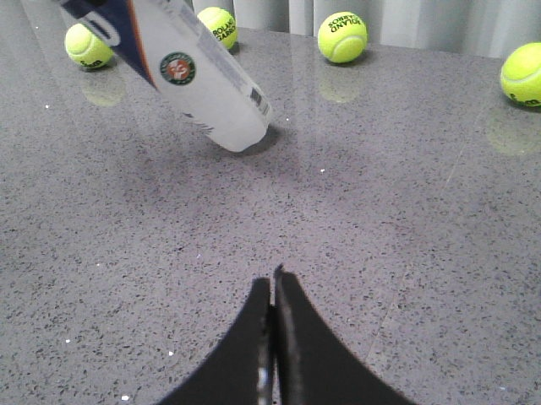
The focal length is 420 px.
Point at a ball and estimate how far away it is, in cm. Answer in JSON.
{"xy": [342, 34], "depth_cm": 55.6}
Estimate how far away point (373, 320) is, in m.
0.273
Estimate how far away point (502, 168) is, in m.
0.386
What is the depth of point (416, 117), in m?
0.468
